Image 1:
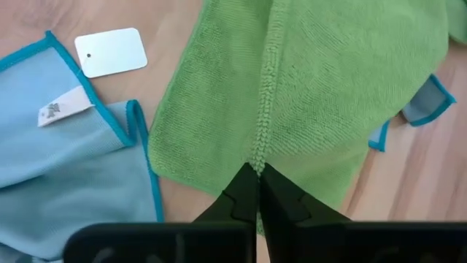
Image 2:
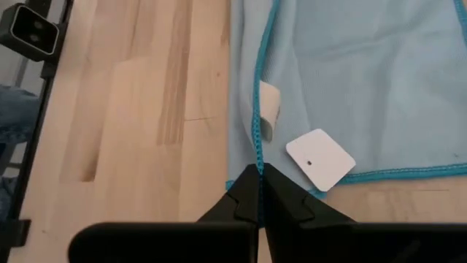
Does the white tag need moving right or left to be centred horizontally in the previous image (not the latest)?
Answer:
Right.
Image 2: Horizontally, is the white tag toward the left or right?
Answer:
Right.
